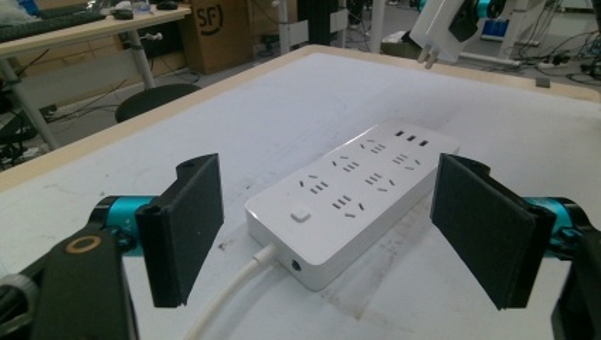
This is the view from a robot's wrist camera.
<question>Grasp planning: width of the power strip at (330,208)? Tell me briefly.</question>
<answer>Looks like 9 cm.</answer>
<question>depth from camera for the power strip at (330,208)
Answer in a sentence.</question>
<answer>The depth is 24 cm.</answer>
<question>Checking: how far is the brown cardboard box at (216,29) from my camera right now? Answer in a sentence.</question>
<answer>The brown cardboard box at (216,29) sits about 248 cm away.</answer>
